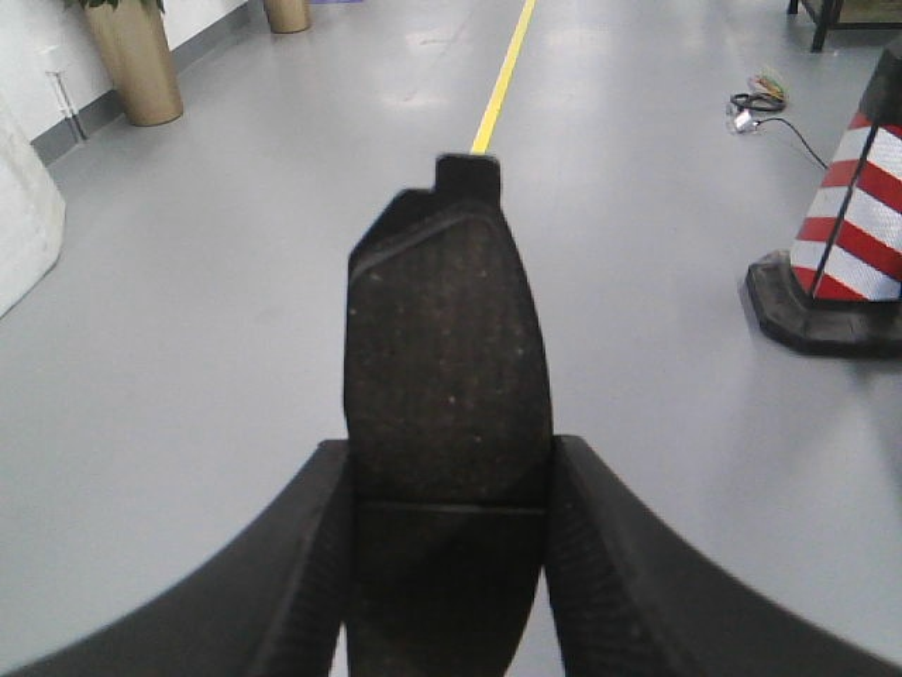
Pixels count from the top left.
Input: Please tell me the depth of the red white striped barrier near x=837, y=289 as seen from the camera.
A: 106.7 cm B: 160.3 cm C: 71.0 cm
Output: B
